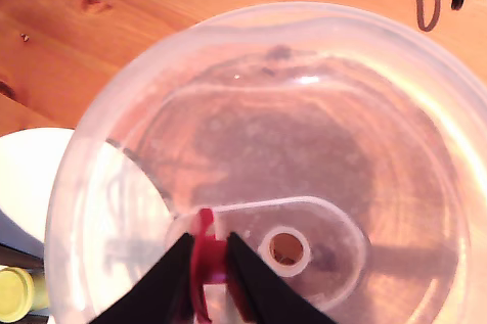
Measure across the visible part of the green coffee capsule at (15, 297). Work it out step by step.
Actual size ~ 2.9 cm
Edges: (11, 267), (19, 319)
Size in the image = sqrt((19 - 11)**2 + (319 - 267)**2) = 53 px
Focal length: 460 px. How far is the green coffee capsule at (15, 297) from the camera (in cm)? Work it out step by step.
Distance = focal length * actual size / size in the image = 460 * 2.9 / 53 = 25.2 cm
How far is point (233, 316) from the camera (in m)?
0.108
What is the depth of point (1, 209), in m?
0.318
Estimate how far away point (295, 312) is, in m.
0.088
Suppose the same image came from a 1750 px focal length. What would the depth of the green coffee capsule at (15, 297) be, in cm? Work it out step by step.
Distance = focal length * actual size / size in the image = 1750 * 2.9 / 53 = 95.8 cm
